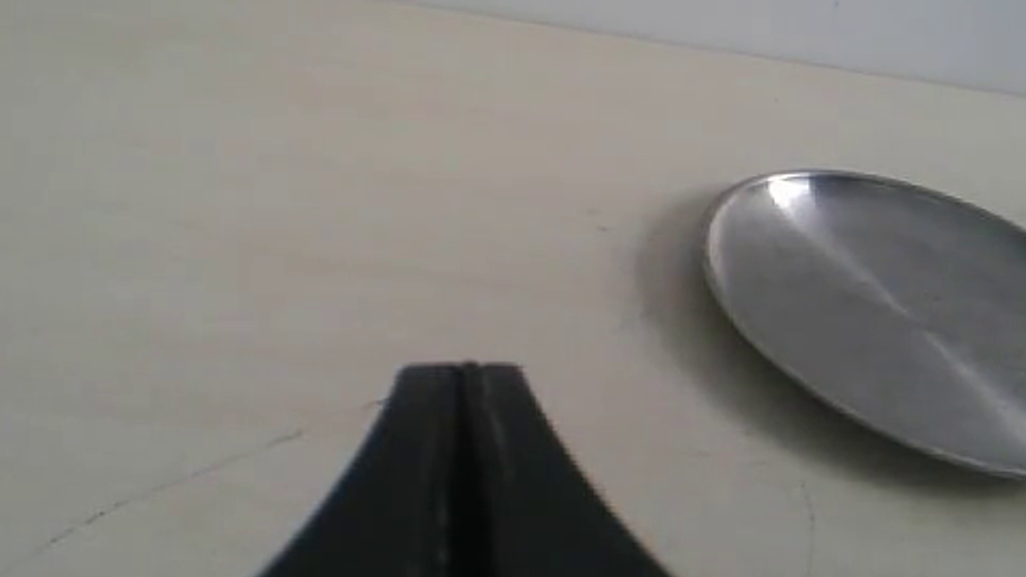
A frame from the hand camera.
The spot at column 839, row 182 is 0.02 meters above the tabletop.
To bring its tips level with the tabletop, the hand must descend 0.20 meters.
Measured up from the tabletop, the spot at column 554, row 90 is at 0.00 meters.
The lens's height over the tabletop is 0.28 meters.
